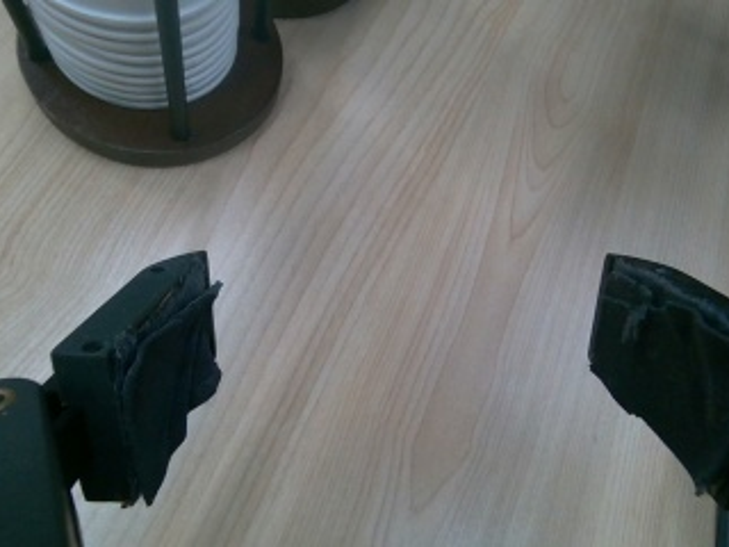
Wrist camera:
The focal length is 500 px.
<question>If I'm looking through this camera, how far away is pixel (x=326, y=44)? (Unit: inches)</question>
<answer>Maybe 9.8 inches.</answer>
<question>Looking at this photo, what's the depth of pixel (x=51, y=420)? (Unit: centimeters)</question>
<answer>Close to 6.1 centimeters.</answer>
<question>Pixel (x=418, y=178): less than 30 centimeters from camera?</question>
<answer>Yes</answer>
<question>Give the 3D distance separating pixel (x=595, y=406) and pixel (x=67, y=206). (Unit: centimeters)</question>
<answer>Somewhere around 23.4 centimeters.</answer>
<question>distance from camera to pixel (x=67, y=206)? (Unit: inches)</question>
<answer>Approximately 7.5 inches.</answer>
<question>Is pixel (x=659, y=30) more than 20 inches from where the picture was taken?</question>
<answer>No</answer>
